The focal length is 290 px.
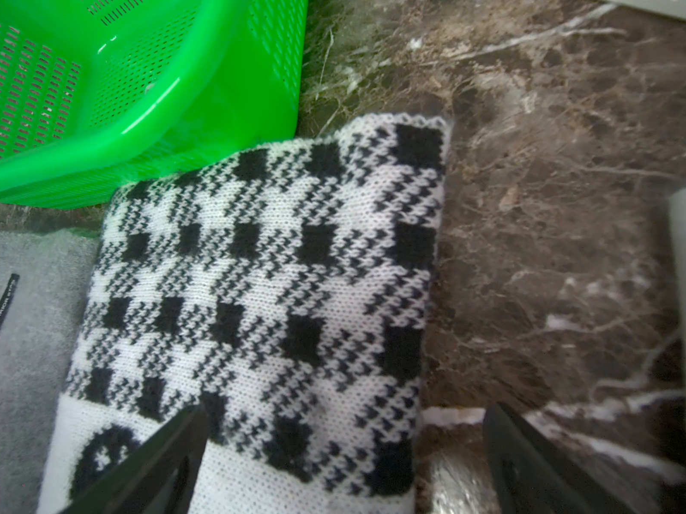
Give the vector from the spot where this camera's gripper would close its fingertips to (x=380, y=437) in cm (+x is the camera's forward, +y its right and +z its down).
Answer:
(0.9, 1.4, 1.0)

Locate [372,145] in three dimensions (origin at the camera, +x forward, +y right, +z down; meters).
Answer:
(0.117, 0.012, -0.042)

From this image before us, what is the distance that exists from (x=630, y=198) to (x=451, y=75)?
0.104m

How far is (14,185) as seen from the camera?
153 millimetres

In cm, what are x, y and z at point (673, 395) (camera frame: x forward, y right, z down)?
(10.6, 12.1, 4.8)

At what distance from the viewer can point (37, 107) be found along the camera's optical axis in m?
0.304

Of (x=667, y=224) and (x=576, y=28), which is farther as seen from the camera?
(x=576, y=28)

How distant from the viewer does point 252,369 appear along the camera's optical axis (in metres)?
0.127

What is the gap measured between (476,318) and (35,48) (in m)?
0.487

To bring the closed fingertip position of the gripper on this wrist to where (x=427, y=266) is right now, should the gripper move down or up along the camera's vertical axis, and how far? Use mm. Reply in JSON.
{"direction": "up", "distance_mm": 48}

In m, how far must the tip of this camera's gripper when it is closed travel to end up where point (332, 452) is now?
0.022

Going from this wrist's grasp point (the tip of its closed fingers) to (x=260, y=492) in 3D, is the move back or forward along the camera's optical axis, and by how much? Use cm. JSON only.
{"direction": "forward", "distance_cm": 2.1}

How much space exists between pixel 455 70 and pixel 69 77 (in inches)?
16.62

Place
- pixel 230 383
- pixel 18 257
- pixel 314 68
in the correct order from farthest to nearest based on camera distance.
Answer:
1. pixel 18 257
2. pixel 314 68
3. pixel 230 383

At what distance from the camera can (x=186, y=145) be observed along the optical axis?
14.6cm

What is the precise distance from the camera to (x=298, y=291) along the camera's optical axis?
124mm

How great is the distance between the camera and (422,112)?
168 mm

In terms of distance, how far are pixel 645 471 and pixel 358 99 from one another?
21.2cm

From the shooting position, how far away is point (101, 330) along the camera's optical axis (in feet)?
0.564

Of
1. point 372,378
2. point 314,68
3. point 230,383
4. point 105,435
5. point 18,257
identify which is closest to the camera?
point 372,378

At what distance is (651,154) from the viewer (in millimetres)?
122

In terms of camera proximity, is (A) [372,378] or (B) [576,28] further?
(B) [576,28]

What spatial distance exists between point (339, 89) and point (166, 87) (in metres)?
0.121

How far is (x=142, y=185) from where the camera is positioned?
184 mm

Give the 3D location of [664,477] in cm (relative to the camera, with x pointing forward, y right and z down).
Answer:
(10.3, 11.5, 7.4)

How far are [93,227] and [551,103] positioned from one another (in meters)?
0.389
